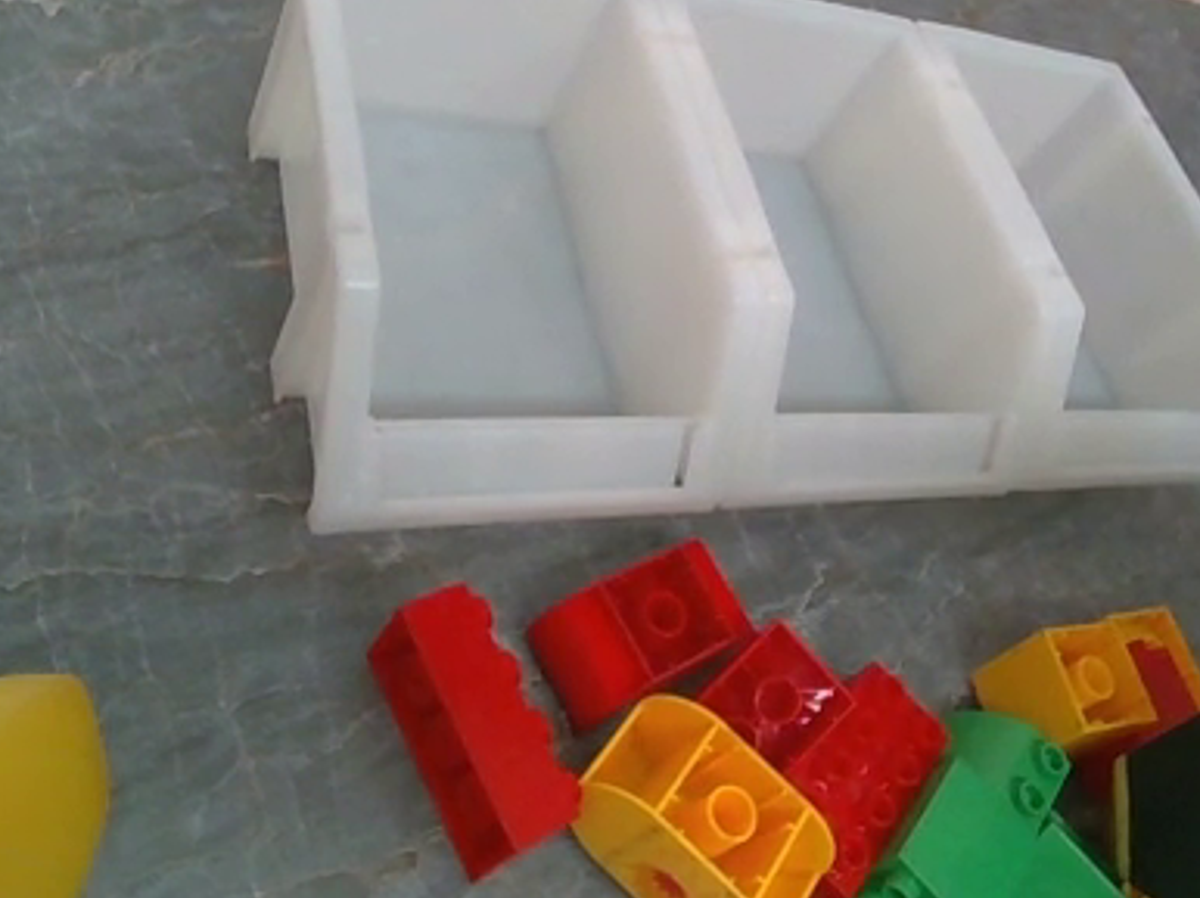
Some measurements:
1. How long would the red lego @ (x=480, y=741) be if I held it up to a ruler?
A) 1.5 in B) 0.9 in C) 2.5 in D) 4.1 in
C
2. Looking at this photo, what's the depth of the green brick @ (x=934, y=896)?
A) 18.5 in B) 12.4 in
B
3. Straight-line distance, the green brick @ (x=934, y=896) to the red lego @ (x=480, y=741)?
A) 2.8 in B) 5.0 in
B
